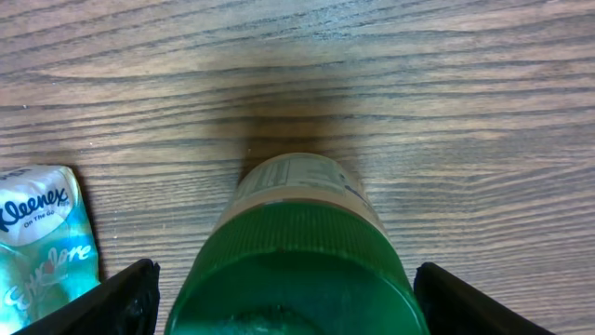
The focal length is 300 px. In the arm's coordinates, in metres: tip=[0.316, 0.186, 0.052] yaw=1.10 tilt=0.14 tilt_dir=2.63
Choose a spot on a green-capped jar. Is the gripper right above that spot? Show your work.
Green-capped jar: at (298, 274)
Spot straight below the gripper: (294, 202)
Offset right in the image ≈ 0.001 m
Offset up in the image ≈ 0.020 m, after correcting for the viewing angle (in raw pixels, the point is below the landing spot)
Image right, in the arm's axes = (cos(yaw), sin(yaw)) = (cos(1.10), sin(1.10)) = (0.454, 0.891)
Image up, in the arm's axes = (-sin(yaw), cos(yaw)) = (-0.891, 0.454)
Move = offset right × image right + offset up × image up = 0.001 × (0.454, 0.891) + 0.020 × (-0.891, 0.454) = (-0.017, 0.010) m
Goal = tip + move = (0.316, 0.186) + (-0.017, 0.010) = (0.299, 0.196) m
Length of the move = √((-0.017)² + 0.010²) = 0.01972 m
Lined up (within 0.02 m)? 0.01972 < 0.02, so yes
